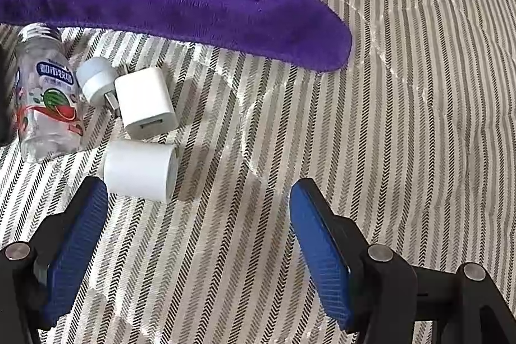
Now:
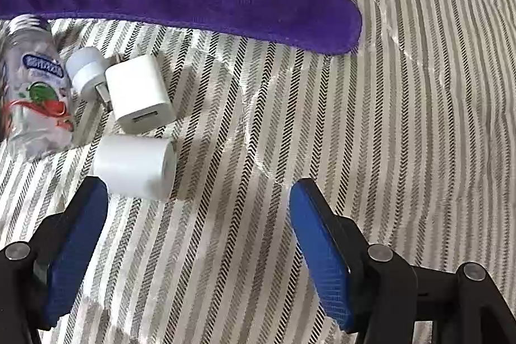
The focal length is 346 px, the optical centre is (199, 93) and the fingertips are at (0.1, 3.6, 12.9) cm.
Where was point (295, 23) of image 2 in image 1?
[291, 42]
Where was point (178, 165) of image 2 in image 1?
[179, 170]
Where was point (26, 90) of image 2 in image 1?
[40, 95]
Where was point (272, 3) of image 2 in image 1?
[270, 23]
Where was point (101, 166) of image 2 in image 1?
[108, 168]
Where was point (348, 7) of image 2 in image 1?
[340, 28]
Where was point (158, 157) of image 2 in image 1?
[163, 161]
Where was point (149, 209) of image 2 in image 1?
[152, 209]
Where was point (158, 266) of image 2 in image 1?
[159, 261]
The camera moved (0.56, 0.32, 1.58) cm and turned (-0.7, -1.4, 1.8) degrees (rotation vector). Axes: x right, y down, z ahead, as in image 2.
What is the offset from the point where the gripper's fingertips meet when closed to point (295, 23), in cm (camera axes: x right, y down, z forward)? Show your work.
In image 1: (291, 42)
Lens distortion: too large to triangulate
Depth by eye ≈ 17.1 cm
Right of the camera ≈ 5.0 cm
Down from the camera ≈ -3.6 cm
Offset = (right, down, depth) - fingertips = (5.0, -3.6, 17.1) - (0.1, 3.6, 12.9) = (4.9, -7.2, 4.2) cm
Would the fingertips close on that exact spot? no
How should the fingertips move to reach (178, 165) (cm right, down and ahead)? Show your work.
In image 1: (179, 170)
Lens distortion: small
Without the rotation = (179, 170) rotated by (0.7, 1.4, -1.8) degrees = (190, 166)
Disparity in x = 190 - 178 = 12 px
Pixels from centre = 190 - 199 = -9 px
Depth = (focal length * move right - pixels from centre * move ahead) / disparity = (346 * 0.56 - (-9) * 1.58) / 12 = (193.76 - (-14.22)) / 12 = 207.98 / 12 = 17.3 cm
Right of the camera = (x - centre x) * depth / focal length = (178 - 199) * 17.3 / 346 = -1.1 cm
Down from the camera = (y - centre y) * depth / focal length = (165 - 93) * 17.3 / 346 = 3.6 cm
Offset = (right, down, depth) - fingertips = (-1.1, 3.6, 17.3) - (0.1, 3.6, 12.9) = (-1.2, 0.0, 4.4) cm
Would the fingertips close on that exact spot? no
